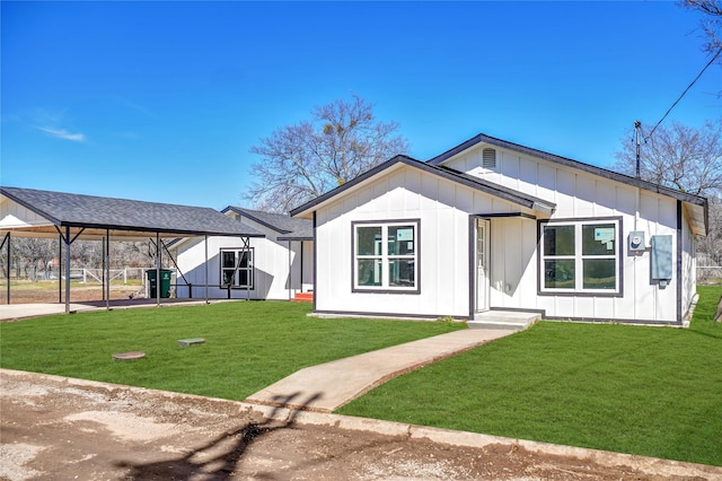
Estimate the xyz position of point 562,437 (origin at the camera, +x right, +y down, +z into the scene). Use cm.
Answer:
(172, 169, 541)

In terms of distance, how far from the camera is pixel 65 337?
40.4 ft

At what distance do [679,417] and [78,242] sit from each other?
169ft

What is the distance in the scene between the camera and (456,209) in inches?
552

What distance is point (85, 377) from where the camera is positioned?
838cm

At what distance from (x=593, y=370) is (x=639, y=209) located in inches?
254

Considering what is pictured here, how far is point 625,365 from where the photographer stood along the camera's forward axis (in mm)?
8664

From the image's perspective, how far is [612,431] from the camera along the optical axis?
5.56 meters

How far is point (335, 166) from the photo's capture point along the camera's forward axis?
42.5m

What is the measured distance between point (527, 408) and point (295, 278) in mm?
16591

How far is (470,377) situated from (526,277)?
7.28 m

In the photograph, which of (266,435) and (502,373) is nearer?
(266,435)

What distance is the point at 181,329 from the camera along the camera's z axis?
1341cm

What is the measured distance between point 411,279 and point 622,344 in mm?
5150

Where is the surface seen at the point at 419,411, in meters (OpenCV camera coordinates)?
(0.58, 1.71, 6.33)

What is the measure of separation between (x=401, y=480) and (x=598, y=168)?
10.8 metres

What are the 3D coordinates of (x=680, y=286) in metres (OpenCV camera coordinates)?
(6.65, 0.95, 13.14)

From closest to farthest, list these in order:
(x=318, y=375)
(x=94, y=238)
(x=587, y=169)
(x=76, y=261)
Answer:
(x=318, y=375) < (x=587, y=169) < (x=94, y=238) < (x=76, y=261)

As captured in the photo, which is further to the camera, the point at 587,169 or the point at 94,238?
the point at 94,238

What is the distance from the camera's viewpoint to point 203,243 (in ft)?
79.2

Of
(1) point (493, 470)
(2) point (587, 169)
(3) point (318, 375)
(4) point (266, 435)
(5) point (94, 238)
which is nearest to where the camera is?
(1) point (493, 470)

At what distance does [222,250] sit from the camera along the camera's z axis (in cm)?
2383

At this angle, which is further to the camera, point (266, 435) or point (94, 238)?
point (94, 238)
